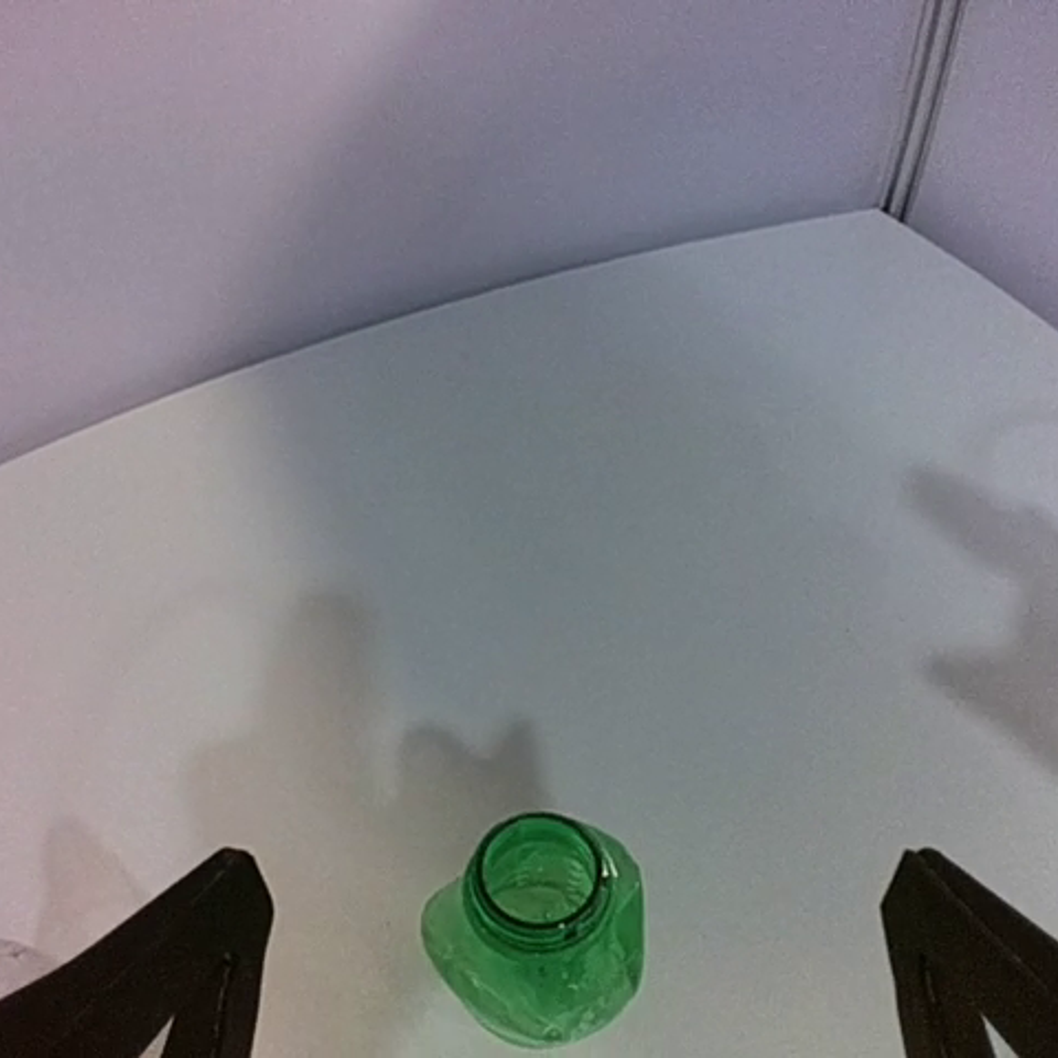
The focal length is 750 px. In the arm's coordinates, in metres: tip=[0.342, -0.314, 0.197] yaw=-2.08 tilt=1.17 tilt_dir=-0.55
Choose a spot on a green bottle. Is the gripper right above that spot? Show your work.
Green bottle: pixel (532, 935)
Going straight down, the gripper lands at: (550, 959)
Offset right in the image ≈ -0.005 m
Offset up in the image ≈ 0.004 m
Image right, in the arm's axes = (cos(yaw), sin(yaw)) = (cos(-2.08), sin(-2.08)) = (-0.487, -0.873)
Image up, in the arm's axes = (-sin(yaw), cos(yaw)) = (0.873, -0.487)
Move = offset right × image right + offset up × image up = -0.005 × (-0.487, -0.873) + 0.004 × (0.873, -0.487) = (0.006, 0.002) m
Target = tip + move = (0.342, -0.314) + (0.006, 0.002) = (0.348, -0.312) m
Length of the move = √(0.006² + 0.002²) = 0.006 m
Lined up (within 0.02 m)? 0.006 < 0.02, so yes
